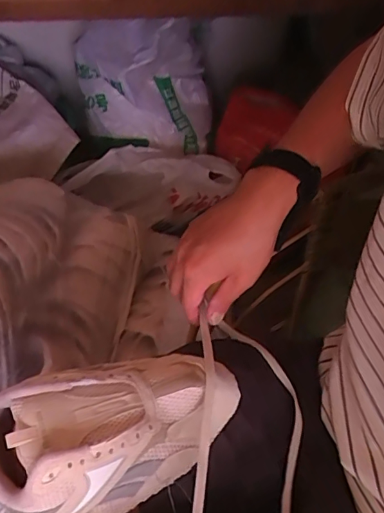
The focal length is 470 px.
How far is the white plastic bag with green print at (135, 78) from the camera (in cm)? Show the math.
Endpoints: (79, 87), (206, 88)
True span ≈ 30.5 cm
Span in the image = √((206 − 79)² + (88 − 87)²) = 127 px
Depth = focal length × true span / span in the image = 470 × 30.5 / 127 = 112.9 cm
